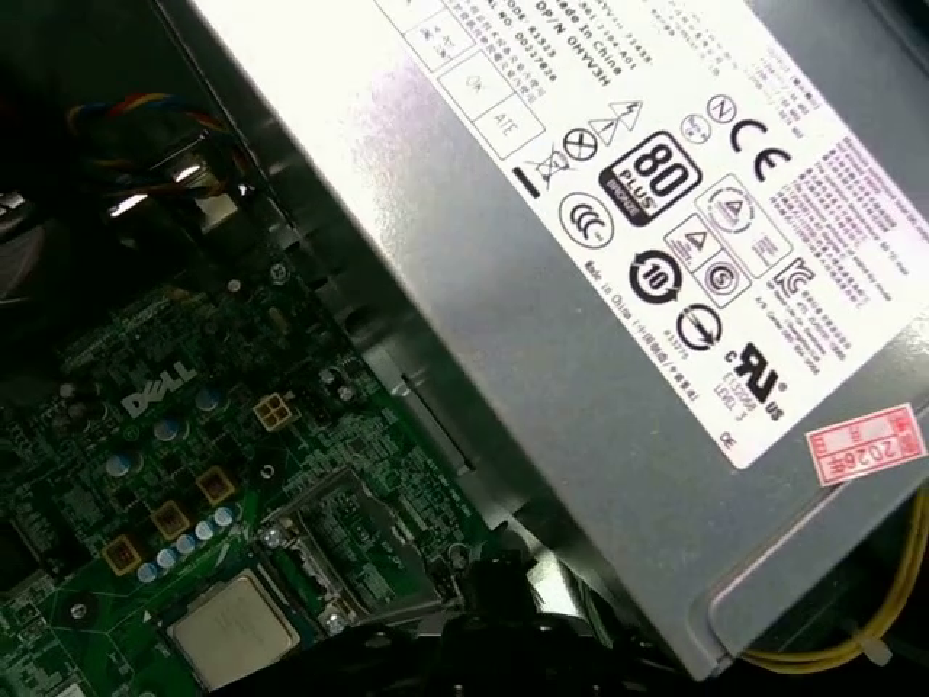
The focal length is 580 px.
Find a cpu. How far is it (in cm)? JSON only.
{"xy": [234, 629], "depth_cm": 18.7}
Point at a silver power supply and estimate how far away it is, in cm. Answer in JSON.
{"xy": [581, 218], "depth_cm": 7.2}
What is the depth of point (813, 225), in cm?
7.4
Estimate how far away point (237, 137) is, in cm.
14.6
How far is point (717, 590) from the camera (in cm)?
6.7
